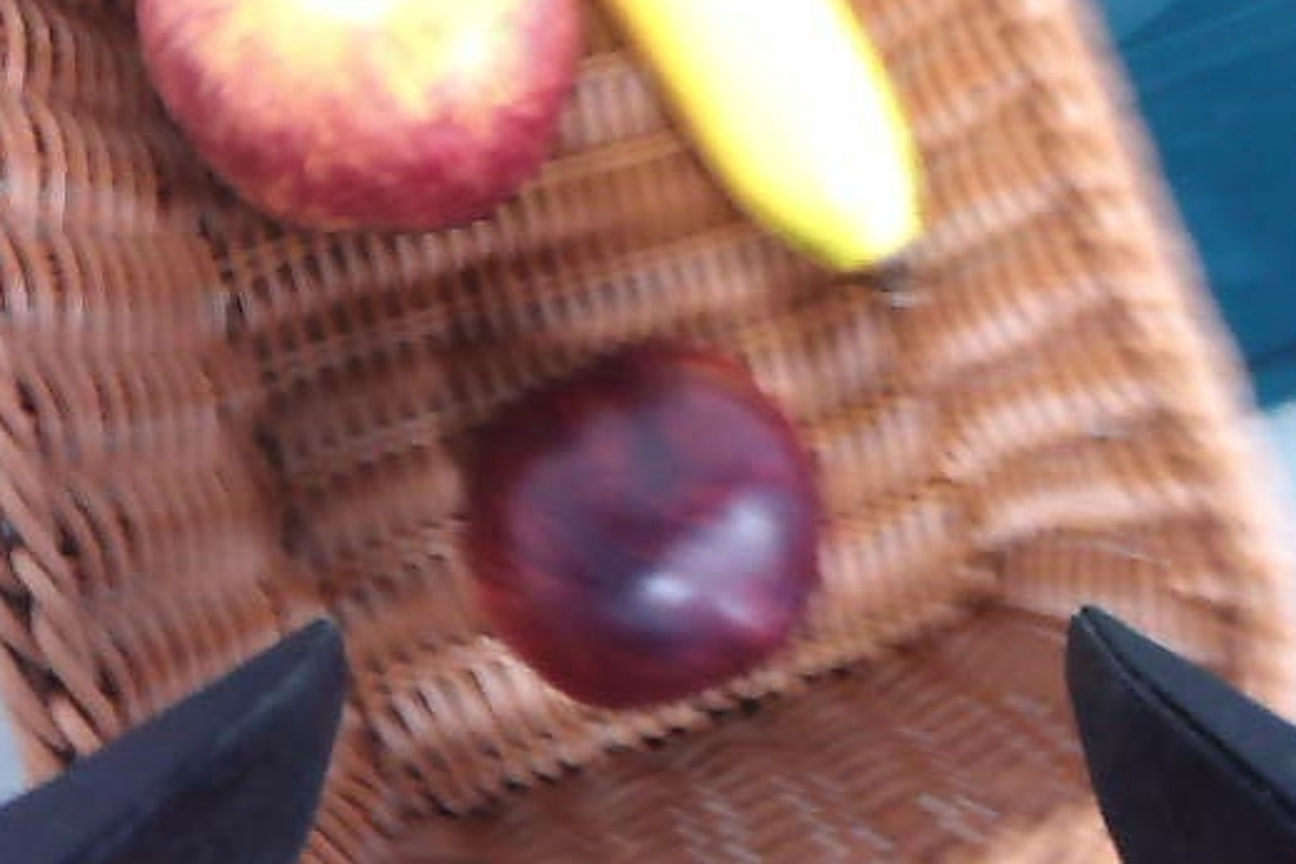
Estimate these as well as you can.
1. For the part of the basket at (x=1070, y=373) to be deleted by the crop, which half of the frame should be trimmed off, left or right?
right
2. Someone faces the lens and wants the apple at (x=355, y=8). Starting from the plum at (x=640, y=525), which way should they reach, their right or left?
right
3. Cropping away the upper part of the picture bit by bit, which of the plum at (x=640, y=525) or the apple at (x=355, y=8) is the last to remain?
the plum
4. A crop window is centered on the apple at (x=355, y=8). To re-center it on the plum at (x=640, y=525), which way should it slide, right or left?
right
